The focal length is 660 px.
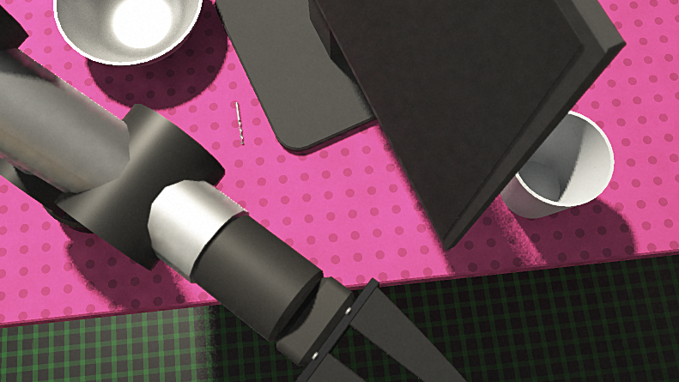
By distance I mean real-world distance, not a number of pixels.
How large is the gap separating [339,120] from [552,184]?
0.760 feet

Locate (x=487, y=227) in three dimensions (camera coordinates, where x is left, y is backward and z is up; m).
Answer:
(-0.152, -0.681, -0.038)

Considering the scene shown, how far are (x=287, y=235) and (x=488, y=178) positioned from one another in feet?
1.096

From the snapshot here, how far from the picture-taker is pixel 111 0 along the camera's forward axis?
0.747 meters

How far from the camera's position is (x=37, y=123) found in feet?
1.259

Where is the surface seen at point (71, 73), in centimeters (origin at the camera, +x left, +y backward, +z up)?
(29.9, -73.0, 13.1)

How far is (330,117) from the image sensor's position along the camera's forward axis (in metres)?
0.704

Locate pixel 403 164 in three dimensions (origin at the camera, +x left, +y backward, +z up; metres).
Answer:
(-0.055, -0.562, 0.023)

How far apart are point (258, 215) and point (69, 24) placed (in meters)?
0.292

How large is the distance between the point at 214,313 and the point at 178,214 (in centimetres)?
100.6

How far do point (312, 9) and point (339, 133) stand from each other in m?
0.134

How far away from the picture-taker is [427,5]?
35.2 cm

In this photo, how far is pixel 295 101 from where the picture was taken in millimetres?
709

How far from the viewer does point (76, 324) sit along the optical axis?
53.88 inches

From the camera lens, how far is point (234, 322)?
53.91 inches

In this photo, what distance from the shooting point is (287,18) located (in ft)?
2.418

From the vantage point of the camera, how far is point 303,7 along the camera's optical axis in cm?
74.1

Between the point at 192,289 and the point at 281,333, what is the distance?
0.279m
